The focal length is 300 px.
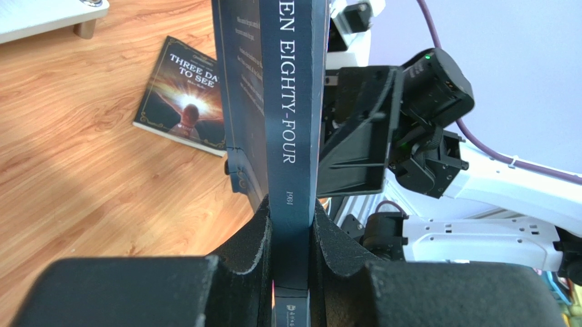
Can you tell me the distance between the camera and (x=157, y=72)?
1.606 feet

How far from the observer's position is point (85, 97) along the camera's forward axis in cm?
40.7

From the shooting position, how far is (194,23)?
1.998 ft

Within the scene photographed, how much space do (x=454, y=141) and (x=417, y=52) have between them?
1.063ft

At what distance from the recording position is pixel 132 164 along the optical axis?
40.9cm

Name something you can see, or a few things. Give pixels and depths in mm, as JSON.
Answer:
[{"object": "black-brown book", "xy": [185, 92], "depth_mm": 506}]

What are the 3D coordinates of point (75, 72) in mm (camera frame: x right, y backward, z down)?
(-311, -414, -133)

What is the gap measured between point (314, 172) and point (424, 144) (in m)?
0.249

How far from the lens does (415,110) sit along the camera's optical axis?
0.291 meters

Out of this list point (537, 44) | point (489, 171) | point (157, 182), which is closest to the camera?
point (489, 171)

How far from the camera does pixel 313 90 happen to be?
8.5cm

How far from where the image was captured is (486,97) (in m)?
0.579

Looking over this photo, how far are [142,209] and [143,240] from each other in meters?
0.042

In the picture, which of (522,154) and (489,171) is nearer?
(489,171)

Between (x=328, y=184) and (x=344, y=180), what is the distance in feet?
0.066

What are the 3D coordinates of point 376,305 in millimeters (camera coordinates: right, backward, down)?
(9, -31, 15)

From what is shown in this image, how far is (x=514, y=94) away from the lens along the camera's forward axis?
0.556 m

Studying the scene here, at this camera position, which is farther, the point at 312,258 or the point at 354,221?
the point at 354,221
